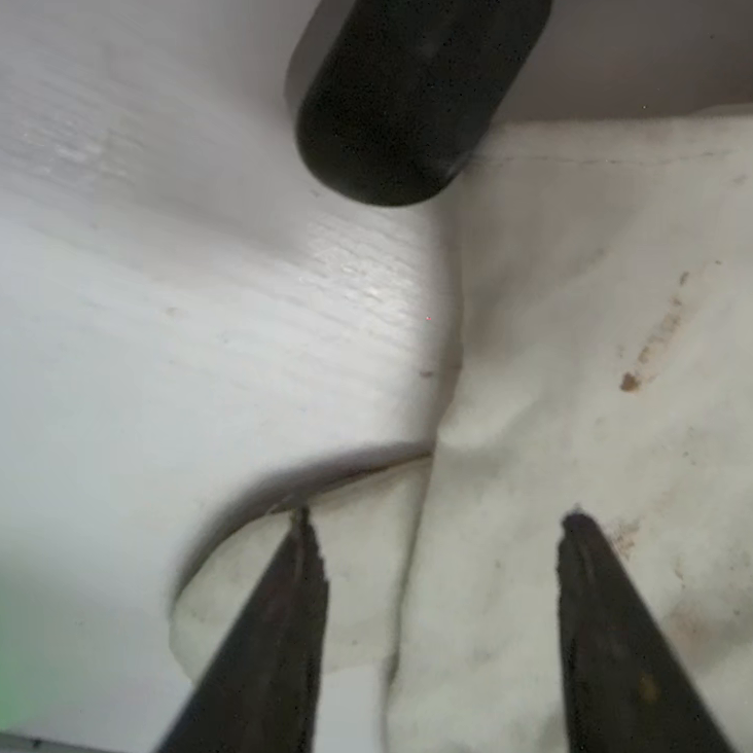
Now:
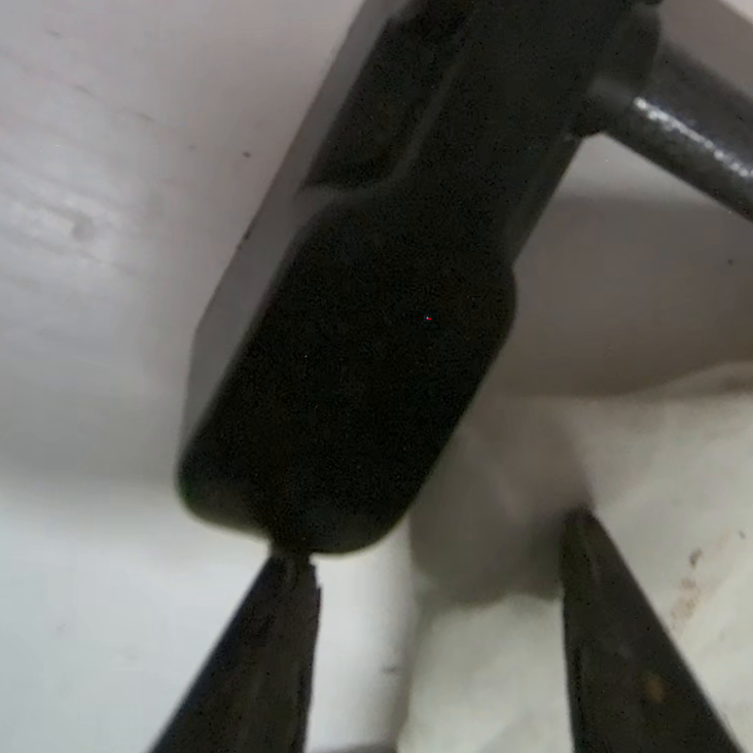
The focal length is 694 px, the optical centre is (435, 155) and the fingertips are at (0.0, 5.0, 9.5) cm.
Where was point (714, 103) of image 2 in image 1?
out of view
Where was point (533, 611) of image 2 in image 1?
[556, 317]
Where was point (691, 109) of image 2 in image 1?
out of view
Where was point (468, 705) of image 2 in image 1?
[504, 379]
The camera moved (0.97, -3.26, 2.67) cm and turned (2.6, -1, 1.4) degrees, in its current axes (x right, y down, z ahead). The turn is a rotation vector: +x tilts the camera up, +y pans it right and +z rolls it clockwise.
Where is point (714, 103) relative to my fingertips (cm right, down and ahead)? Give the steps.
Same point in image 1: out of view, so can't triangulate
Estimated depth ≈ 7.9 cm
Right of the camera = (x − centre x) × depth ÷ focal length = (714 − 435) × 7.9 ÷ 694 = 3.2 cm
Down from the camera = (y − centre y) × depth ÷ focal length = (103 − 155) × 7.9 ÷ 694 = -0.6 cm
From the fingertips = (right, down, depth) − fingertips = (3.2, -0.6, 7.9) − (0.0, 5.0, 9.5) = (3.2, -5.6, -1.6) cm
Between the fingers? no
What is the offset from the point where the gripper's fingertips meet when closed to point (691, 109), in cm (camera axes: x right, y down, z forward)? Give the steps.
Same point in image 1: out of view, so can't triangulate
Estimated depth ≈ 7.8 cm
Right of the camera = (x − centre x) × depth ÷ focal length = (691 − 435) × 7.8 ÷ 694 = 2.9 cm
Down from the camera = (y − centre y) × depth ÷ focal length = (109 − 155) × 7.8 ÷ 694 = -0.5 cm
From the fingertips = (right, down, depth) − fingertips = (2.9, -0.5, 7.8) − (0.0, 5.0, 9.5) = (2.9, -5.5, -1.7) cm
Between the fingers? no
